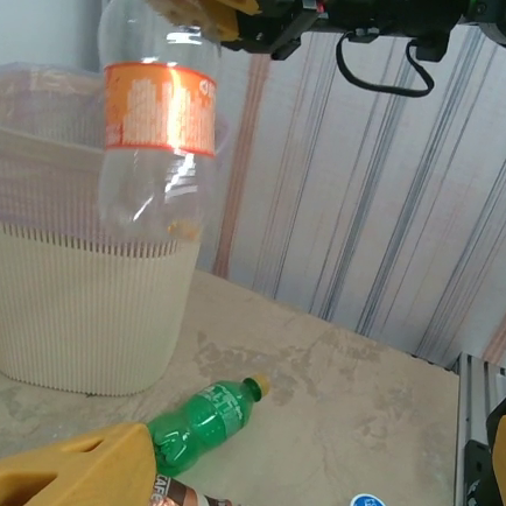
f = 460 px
### Which side of the beige bin at <83, 309> is the green bottle at <187, 431> on in the image, left or right?
Right.

### The beige bin at <83, 309> remains still. In the picture, must the green bottle at <187, 431> travel down or up to get to it?
Up.

